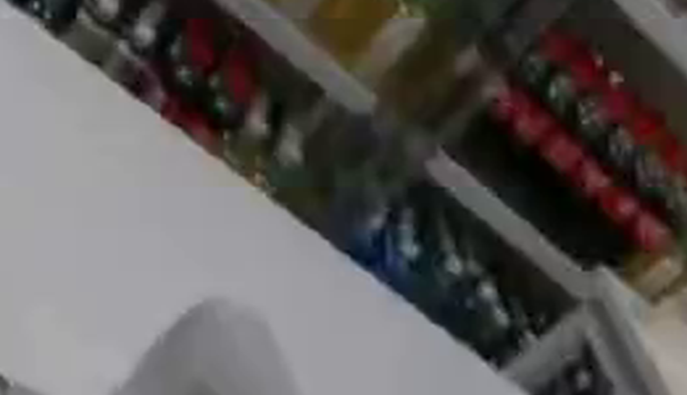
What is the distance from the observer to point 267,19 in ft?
4.17

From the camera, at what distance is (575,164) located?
4.740 feet

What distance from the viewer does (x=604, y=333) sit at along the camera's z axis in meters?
1.28

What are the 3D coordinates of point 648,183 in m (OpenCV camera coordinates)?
(0.476, -0.017, 1.483)

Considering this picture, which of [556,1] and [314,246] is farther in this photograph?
[556,1]

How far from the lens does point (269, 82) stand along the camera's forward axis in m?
1.50

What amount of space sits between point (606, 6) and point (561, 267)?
475mm

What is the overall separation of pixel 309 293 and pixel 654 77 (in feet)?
4.44

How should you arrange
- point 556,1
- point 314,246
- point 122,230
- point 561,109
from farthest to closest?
point 561,109 → point 556,1 → point 314,246 → point 122,230

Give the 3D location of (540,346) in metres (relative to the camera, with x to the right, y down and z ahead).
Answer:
(0.297, 0.231, 1.375)

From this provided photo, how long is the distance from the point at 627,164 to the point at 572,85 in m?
0.16

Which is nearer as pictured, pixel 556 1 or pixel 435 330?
pixel 435 330

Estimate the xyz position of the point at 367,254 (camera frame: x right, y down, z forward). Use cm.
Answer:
(3.5, 9.6, 146.8)

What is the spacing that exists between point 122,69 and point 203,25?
0.18 meters

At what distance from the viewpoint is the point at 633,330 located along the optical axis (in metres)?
1.21

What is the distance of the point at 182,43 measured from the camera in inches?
52.19

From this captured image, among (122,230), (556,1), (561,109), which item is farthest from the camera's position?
(561,109)

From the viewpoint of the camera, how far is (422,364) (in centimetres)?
57.1

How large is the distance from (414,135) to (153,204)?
2.786ft

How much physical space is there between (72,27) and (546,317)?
101.6cm

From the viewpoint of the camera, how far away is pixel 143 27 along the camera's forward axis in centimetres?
130.9

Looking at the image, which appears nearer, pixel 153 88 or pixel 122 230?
pixel 122 230

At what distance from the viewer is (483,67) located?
121.8 centimetres
